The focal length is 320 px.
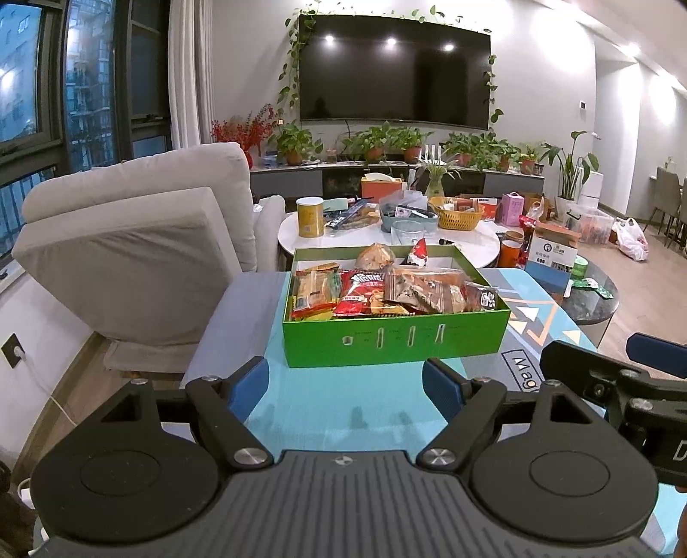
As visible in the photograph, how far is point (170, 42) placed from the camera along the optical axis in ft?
4.898

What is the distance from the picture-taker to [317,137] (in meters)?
2.372

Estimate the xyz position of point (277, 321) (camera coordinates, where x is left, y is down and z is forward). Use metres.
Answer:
(0.098, 0.050, 0.470)

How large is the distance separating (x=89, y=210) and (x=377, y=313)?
1.904ft

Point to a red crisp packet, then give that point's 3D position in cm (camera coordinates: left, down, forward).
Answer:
(362,291), at (-2.4, 0.4, 39.6)

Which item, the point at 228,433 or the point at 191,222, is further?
the point at 191,222

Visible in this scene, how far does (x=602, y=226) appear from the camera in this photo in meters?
2.108

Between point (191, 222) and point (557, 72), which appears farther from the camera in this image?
point (557, 72)

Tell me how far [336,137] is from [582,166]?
2330 mm

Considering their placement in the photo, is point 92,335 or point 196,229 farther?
point 92,335

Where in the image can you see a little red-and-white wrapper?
(419,253)

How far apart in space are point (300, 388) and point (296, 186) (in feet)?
7.221

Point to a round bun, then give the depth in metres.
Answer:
[378, 258], 0.457 metres

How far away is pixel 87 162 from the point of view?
1.136 m

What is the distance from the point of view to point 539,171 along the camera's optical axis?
2440mm

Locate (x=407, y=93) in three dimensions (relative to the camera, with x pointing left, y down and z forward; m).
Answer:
(-0.516, -1.555, 2.198)

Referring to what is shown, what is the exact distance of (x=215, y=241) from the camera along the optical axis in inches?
21.35

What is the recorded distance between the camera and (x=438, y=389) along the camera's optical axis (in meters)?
0.121

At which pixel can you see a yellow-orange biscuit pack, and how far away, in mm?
[311, 291], 411 mm

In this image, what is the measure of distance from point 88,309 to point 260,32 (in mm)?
2400

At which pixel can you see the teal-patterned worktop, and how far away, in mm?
[343,403], 335 mm

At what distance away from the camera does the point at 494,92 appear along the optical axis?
7.240 ft

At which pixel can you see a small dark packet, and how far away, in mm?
(487, 298), 378 mm
